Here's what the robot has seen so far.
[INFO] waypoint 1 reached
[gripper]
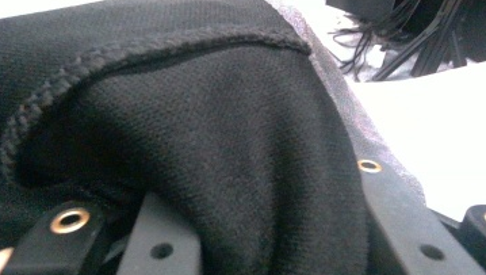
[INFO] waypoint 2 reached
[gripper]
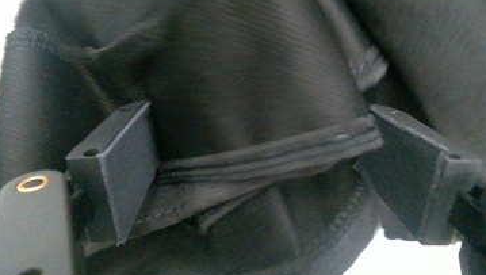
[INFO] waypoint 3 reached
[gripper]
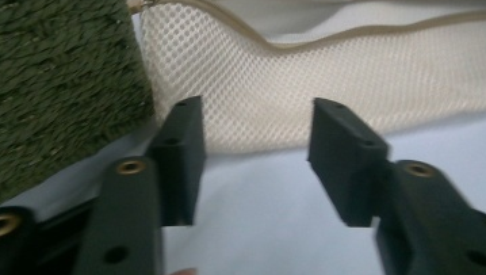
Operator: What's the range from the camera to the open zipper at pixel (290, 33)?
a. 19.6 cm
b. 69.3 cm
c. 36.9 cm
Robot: a
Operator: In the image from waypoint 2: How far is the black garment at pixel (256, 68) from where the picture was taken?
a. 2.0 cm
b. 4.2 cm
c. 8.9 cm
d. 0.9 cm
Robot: c
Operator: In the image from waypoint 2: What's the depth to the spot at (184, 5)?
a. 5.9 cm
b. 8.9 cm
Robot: b
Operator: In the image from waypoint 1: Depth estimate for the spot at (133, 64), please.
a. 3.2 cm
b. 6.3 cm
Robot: b
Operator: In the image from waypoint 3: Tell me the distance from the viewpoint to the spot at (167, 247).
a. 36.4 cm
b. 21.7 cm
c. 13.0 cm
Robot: c
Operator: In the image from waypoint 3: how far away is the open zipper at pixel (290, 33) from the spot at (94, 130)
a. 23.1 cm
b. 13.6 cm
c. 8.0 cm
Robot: b
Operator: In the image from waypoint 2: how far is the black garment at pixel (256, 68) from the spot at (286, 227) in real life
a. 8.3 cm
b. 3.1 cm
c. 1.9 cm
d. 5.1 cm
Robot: d
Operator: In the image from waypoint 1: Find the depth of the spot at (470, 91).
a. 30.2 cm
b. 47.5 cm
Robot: b
